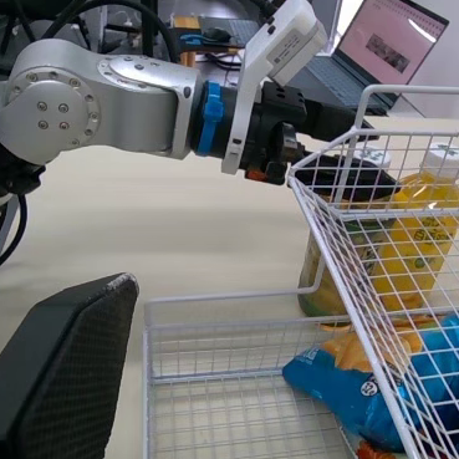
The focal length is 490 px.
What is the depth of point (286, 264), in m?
0.46
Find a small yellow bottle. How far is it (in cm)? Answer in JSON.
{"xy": [418, 246], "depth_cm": 36.0}
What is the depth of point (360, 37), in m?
1.24
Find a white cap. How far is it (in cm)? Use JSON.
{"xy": [443, 161], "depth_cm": 34.3}
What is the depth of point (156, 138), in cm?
31.9
